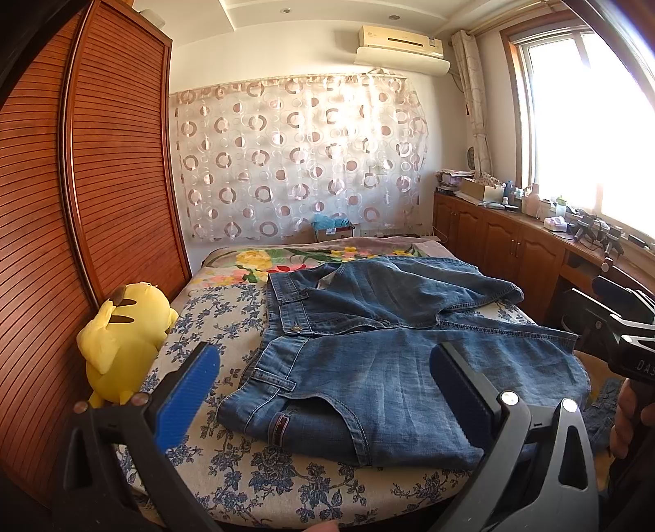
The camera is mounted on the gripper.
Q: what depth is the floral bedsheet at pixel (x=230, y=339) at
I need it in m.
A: 0.39
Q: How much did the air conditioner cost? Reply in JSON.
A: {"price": null, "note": "can't tell from the photo"}
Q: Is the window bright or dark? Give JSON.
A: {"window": "bright"}
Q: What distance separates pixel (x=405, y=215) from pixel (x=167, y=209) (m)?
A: 1.95
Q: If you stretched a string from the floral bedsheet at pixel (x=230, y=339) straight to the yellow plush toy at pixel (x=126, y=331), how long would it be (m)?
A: 0.41
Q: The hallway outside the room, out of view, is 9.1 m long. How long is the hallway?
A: The hallway is 9.1 m long.
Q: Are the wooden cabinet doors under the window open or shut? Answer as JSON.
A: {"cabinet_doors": "shut"}
